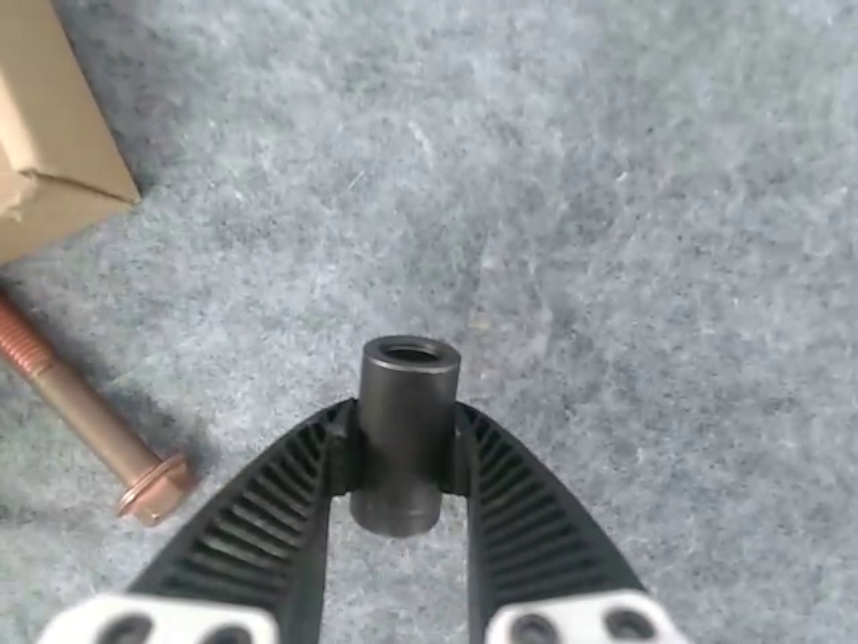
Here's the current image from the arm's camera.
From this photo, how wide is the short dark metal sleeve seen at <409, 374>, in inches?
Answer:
0.7 inches
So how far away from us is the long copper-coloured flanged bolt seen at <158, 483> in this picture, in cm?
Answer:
14.7 centimetres
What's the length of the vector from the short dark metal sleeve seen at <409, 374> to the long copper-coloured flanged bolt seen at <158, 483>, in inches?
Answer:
3.0 inches
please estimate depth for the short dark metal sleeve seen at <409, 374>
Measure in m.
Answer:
0.115 metres
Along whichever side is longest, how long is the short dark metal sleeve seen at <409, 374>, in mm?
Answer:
40 millimetres
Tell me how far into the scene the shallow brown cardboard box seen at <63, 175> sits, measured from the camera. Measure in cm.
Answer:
12.6 centimetres
